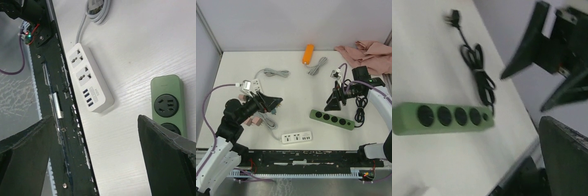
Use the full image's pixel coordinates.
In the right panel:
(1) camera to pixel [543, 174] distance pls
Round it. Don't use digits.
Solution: Fifty-eight centimetres
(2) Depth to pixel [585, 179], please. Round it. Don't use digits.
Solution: Ten centimetres
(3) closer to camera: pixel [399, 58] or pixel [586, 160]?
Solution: Pixel [586, 160]
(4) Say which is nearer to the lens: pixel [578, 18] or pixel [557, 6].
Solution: Pixel [578, 18]
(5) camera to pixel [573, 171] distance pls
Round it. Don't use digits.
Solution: Ten centimetres
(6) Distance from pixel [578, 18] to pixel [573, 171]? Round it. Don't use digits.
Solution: Thirty centimetres
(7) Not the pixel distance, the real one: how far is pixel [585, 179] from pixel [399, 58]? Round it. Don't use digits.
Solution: Forty-three centimetres
